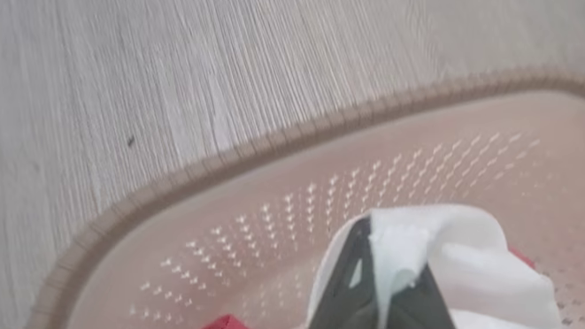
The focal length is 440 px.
Operator: Quick one: how much further out is point (234, 59) than point (252, 307), in cm?
Robot: 12.3 cm
Operator: What's the as-the-crow-flies distance from point (252, 307) to point (220, 43), in cm?
Robot: 23.3 cm
Operator: does the camera sit more than 36 cm from point (506, 125)
Yes or no?
Robot: no
Operator: How do point (220, 43) and point (445, 143) compare, which is closer to the camera?
Robot: point (445, 143)
Operator: Find the real distance, not the image one, between point (506, 125) and point (234, 59). [cm]
Robot: 24.8 cm
Operator: i need the depth for point (348, 60)
[cm]
Robot: 39.8 cm
